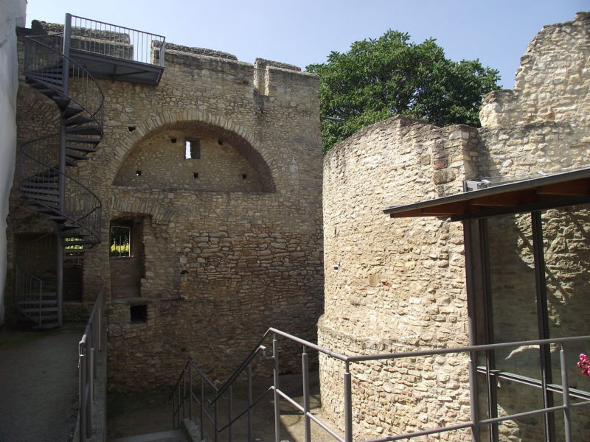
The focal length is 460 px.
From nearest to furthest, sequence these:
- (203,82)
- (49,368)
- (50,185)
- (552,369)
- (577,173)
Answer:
(577,173)
(552,369)
(49,368)
(50,185)
(203,82)

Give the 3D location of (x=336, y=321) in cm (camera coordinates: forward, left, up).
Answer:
(806, -72, -175)

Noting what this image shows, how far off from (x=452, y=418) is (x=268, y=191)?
7.90m

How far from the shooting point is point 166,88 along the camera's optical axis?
37.4 feet

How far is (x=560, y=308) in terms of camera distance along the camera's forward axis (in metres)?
4.87

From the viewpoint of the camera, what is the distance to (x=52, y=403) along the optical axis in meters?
4.94

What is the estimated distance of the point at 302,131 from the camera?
12.7 m

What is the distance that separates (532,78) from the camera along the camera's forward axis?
6.22m

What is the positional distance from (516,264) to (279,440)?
10.6ft

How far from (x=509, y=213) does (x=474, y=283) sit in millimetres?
1009

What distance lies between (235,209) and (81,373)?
24.9 ft

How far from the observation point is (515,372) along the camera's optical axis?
503cm

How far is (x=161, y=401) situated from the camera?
963 cm

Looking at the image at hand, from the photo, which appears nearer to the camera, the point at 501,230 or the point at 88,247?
the point at 501,230

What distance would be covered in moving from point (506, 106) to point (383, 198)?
6.74ft

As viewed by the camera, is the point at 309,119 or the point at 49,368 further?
the point at 309,119

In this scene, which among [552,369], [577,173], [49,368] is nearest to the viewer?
[577,173]

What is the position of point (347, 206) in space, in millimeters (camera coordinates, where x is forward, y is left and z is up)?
(7746, -879, 240)

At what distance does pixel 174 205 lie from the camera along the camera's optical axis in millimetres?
10859

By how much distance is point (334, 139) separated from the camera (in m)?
18.0

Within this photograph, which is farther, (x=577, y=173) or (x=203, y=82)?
(x=203, y=82)

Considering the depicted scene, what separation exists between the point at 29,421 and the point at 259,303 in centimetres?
712

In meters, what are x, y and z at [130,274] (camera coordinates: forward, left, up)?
(11.33, 4.00, -1.30)
